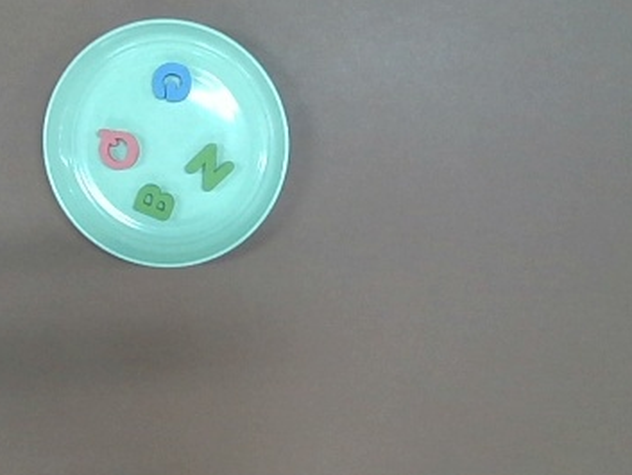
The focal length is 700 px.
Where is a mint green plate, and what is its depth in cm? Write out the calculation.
Location: (163, 128)
Opposite edges: (165, 20), (165, 266)
Span in pixels = 266 - 20 = 246 px
Real span ≈ 19.8 cm
Distance = focal length · real span / span in pixels = 700 · 19.8 / 246 = 56.3 cm
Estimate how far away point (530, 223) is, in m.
0.587
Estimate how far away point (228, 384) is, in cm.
61.5
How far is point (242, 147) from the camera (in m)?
0.578
